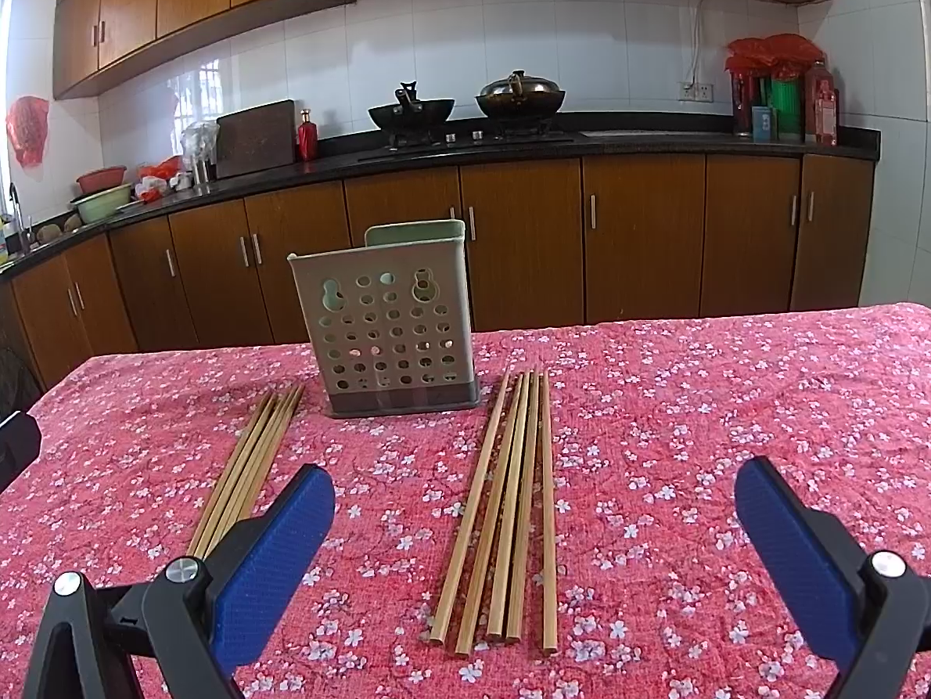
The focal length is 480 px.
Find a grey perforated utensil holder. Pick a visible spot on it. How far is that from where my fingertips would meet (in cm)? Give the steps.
Where the fingertips would meet: at (540, 459), depth ≈ 12.9 cm
Grey perforated utensil holder: at (382, 307), depth ≈ 34.7 cm
Ahead = object depth - fingertip depth = 34.7 - 12.9 = 21.8 cm
Right of the fingertips ≈ -11.5 cm
Down from the fingertips ≈ -5.0 cm
Straight-line distance = sqrt(ahead^2 + right^2 + down^2) = sqrt(21.8^2 + (-11.5)^2 + (-5.0)^2) = 25.1 cm
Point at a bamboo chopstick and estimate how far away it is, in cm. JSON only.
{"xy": [499, 402], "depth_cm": 38.6}
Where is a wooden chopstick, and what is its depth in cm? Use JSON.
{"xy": [469, 621], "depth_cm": 20.7}
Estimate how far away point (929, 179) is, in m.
1.19
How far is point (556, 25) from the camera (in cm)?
174.7
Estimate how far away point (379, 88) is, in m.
1.81
